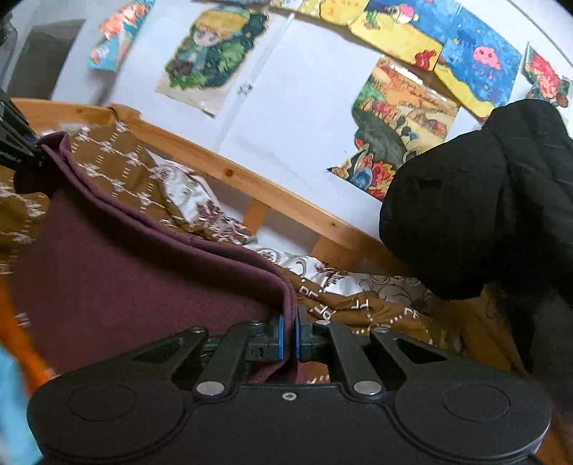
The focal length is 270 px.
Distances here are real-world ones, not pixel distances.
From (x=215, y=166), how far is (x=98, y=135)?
0.315 m

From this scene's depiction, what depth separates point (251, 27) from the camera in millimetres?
588

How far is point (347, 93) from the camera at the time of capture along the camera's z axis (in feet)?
2.013

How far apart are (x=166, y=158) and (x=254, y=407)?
2.467 ft

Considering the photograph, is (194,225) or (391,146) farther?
(391,146)

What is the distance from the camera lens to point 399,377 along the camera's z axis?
62mm

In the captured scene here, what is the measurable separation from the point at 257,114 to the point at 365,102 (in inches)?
11.55

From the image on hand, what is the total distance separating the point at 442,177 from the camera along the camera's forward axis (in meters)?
0.348

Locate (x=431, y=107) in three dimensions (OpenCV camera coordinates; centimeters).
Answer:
(38.2, -37.8, 58.2)

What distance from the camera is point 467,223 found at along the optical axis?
0.322 meters

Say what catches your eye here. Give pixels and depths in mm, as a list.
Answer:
- black garment (484,200): 303 mm

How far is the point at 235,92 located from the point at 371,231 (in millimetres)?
541

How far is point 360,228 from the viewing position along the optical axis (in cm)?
69.9

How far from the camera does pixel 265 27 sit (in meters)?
0.583

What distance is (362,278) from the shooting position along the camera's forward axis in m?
0.578

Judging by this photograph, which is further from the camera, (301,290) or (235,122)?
(235,122)

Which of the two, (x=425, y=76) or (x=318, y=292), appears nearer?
(x=318, y=292)

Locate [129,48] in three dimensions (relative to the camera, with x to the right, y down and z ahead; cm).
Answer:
(-58.2, -71.7, 63.3)
